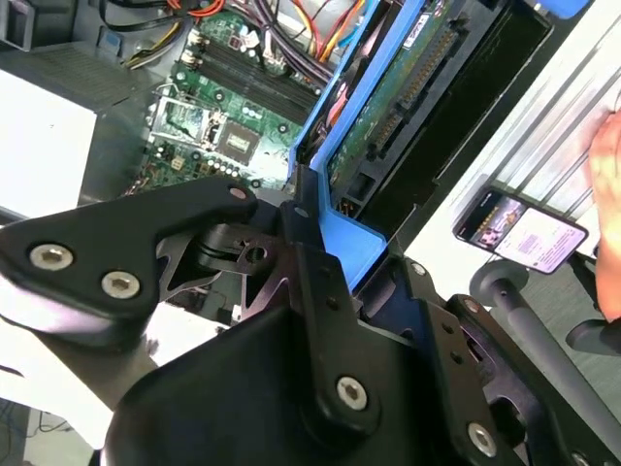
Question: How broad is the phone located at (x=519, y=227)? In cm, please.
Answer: 8.1 cm

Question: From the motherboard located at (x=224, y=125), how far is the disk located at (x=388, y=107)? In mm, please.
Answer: 326 mm

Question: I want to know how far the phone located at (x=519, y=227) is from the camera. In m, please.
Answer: 0.487 m

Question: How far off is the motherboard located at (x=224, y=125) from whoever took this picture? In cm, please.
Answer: 42.2 cm

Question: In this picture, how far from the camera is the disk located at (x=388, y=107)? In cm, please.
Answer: 12.8 cm

